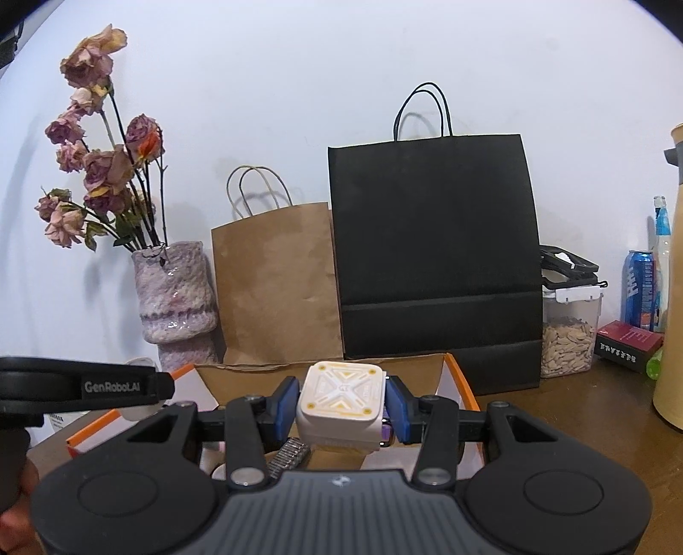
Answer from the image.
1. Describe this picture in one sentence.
A gripper holds a small object in front of an open box on a brown surface, with two paper bags, a vase of dried-looking flowers and various containers against a pale wall behind it.
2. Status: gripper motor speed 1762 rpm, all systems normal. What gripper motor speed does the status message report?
The reported gripper motor speed is 1762 rpm.
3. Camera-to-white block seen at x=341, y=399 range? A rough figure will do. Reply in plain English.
Depth: 5 inches.
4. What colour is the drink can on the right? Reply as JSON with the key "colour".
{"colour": "blue"}
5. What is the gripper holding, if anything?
A white block with yellow markings
